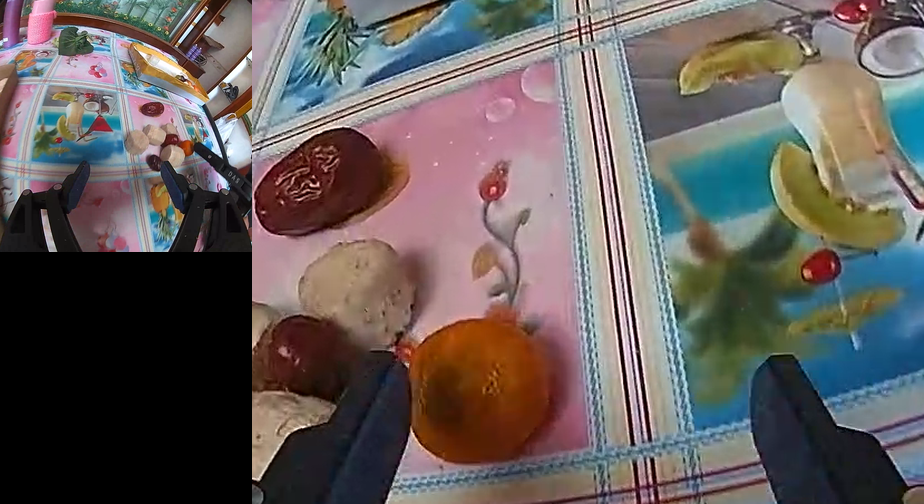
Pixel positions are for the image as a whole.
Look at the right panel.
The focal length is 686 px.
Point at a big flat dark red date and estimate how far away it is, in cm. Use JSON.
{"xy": [316, 180], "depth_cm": 19.6}
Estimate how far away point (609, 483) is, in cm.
13.3
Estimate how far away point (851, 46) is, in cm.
18.3
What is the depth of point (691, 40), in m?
0.205
